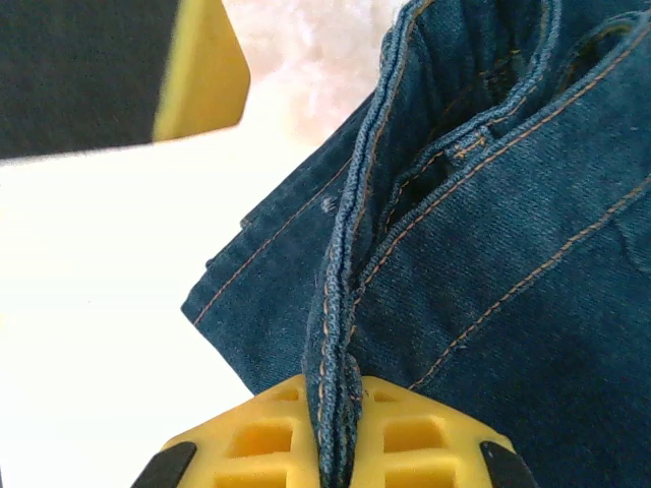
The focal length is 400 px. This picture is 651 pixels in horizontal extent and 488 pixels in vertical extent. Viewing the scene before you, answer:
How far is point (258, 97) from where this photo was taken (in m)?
0.247

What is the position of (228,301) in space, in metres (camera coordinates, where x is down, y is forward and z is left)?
(0.025, 0.189, 0.046)

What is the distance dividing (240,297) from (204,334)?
2.5 centimetres

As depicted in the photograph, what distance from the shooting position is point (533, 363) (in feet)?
0.461

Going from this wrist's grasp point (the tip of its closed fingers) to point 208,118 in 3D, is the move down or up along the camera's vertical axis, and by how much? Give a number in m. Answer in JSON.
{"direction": "up", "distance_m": 0.065}

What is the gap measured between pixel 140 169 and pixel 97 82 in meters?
0.207

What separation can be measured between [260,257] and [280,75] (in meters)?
0.123

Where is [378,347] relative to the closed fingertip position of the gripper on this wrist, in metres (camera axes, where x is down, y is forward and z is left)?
(-0.004, 0.032, -0.016)

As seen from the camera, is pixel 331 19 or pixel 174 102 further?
pixel 331 19

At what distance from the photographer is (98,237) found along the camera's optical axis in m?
0.252

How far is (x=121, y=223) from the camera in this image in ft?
0.818

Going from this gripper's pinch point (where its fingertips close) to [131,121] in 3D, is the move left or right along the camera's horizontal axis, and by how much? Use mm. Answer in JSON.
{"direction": "left", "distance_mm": 37}

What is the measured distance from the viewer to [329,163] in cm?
20.2

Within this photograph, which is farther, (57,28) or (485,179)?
(485,179)

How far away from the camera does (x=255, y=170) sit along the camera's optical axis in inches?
9.16

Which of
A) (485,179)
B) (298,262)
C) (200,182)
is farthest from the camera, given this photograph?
(200,182)

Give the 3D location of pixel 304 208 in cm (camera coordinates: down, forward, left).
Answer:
(-2.0, 20.0, 1.0)

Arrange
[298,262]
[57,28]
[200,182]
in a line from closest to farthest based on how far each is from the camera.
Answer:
[57,28], [298,262], [200,182]

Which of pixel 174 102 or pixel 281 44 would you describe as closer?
pixel 174 102

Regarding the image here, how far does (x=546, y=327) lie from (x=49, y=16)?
159 mm

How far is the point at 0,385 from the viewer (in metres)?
0.241

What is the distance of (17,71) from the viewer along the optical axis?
61 mm

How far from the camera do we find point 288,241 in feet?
0.644

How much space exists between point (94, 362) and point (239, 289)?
0.109 meters

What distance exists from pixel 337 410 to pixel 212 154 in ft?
0.684

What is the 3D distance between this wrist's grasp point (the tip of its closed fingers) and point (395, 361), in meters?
0.041

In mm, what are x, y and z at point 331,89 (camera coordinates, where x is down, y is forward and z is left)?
(-93, 233, -3)
